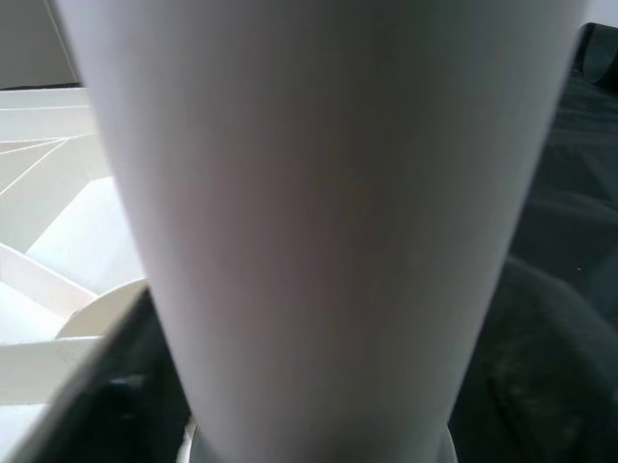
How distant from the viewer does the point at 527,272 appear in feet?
0.221

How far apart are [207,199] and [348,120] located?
20 millimetres

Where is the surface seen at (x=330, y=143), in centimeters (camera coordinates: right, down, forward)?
(0.3, -1.0, 4.6)

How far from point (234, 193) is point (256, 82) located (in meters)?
0.014

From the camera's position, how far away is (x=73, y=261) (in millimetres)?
261

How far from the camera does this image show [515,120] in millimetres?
63

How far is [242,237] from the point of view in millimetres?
51

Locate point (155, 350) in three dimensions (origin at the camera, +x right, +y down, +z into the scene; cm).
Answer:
(-2.4, 2.0, 6.2)

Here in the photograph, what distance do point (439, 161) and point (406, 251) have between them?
0.012 metres

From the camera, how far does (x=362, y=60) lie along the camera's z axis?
0.137 ft

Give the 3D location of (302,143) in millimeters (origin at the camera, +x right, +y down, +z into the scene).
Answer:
(-1, -10, 46)

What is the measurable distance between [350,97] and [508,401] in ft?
0.177

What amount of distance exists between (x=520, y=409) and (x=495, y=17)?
5.7 cm

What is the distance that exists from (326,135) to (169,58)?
0.020 m

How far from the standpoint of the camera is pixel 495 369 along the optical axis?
6.4 centimetres

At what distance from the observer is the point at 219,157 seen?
0.048 meters

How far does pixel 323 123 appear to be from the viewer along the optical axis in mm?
45

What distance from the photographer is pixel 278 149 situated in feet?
0.152
